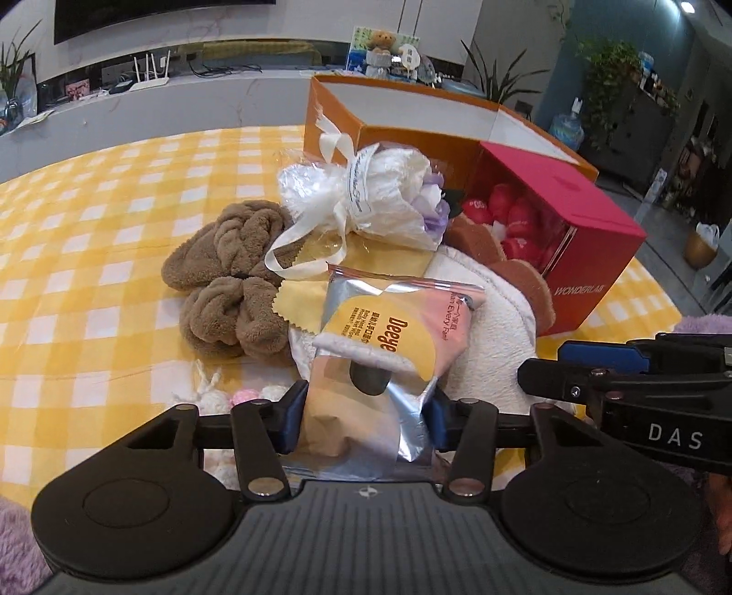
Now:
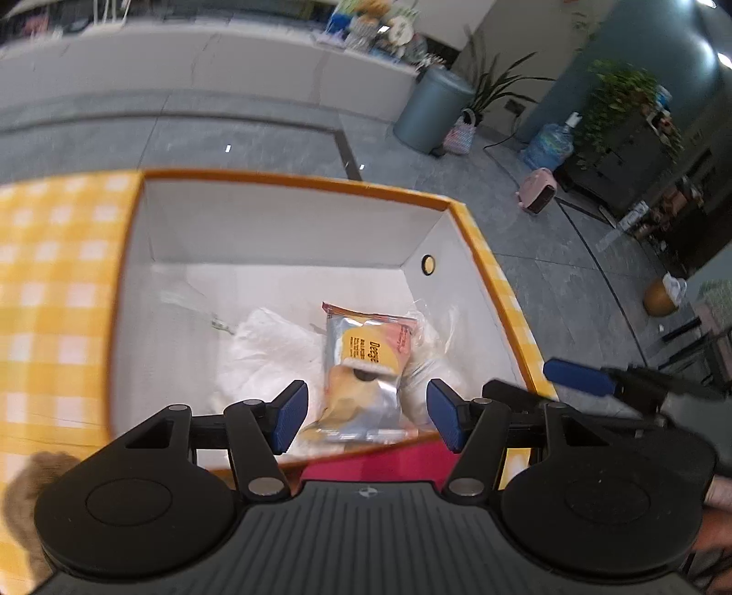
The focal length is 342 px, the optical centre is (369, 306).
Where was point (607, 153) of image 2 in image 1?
[614, 129]
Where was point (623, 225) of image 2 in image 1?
[649, 198]
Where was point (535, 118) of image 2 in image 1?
[545, 111]
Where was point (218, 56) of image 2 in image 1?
[260, 99]
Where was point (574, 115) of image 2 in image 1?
[576, 100]
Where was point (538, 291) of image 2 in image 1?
hidden
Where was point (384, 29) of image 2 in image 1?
[396, 58]
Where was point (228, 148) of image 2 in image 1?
hidden
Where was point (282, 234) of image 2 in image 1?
hidden
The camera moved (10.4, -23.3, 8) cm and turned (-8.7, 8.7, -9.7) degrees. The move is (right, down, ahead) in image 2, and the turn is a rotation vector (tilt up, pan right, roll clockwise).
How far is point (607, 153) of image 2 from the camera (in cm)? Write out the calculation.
Same point in image 1: (614, 129)
Lens distortion: too large to triangulate
Estimated depth ≈ 191.3 cm
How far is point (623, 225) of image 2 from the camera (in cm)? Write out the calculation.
Same point in image 1: (649, 198)
Lens distortion: too large to triangulate
Estimated depth ≈ 266.4 cm
